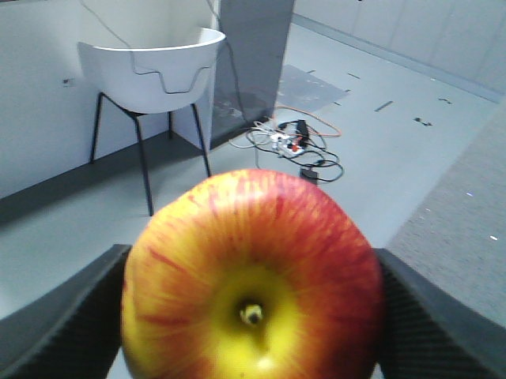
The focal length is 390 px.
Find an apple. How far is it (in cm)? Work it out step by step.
Location: (254, 282)
Edge pixels: (125, 273), (380, 273)
Size in pixels = 380 - 125 = 255 px
Actual size ≈ 6.6 cm
Distance = focal length × actual size / size in pixels = 390 × 6.6 / 255 = 10.1 cm
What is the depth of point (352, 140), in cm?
252.7
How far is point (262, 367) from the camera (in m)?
0.089
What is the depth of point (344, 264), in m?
0.097
